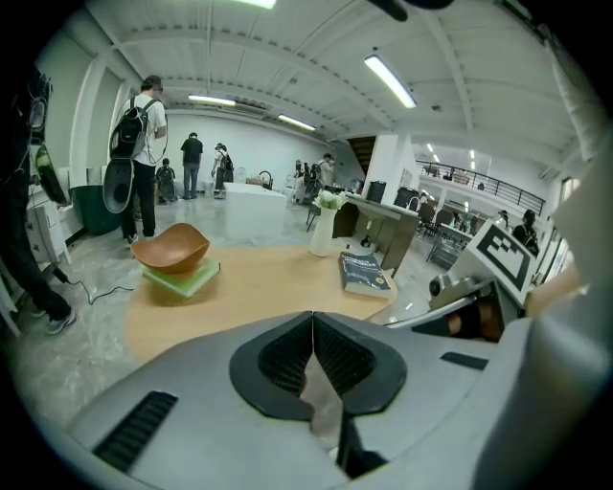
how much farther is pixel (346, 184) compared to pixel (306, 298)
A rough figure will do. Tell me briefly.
Close to 4.7 m.
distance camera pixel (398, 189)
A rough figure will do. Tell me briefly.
The depth is 3.1 m.
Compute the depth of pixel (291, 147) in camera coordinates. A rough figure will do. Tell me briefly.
4.3 m, roughly.
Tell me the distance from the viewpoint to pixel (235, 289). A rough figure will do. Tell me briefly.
0.4 m or so.
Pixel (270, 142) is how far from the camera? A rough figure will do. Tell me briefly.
Somewhere near 4.0 m.
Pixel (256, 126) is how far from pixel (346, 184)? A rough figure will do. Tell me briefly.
Estimated: 3.6 m.
